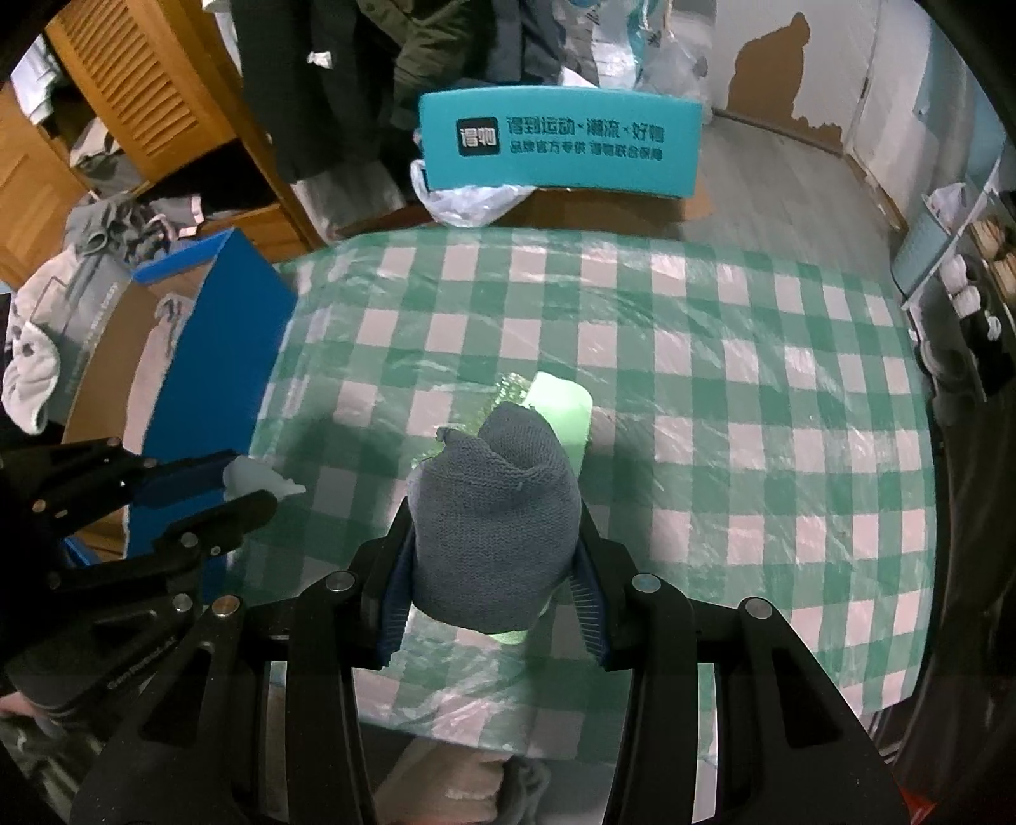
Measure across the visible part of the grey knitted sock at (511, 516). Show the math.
Real size ≈ 4.1 cm
Opposite edges: (414, 522), (580, 513)
Size in pixels = √((580 - 414)² + (522 - 513)²) = 166 px
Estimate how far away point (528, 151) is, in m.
0.40
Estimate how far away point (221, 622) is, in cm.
5.6
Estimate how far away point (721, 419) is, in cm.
25.3
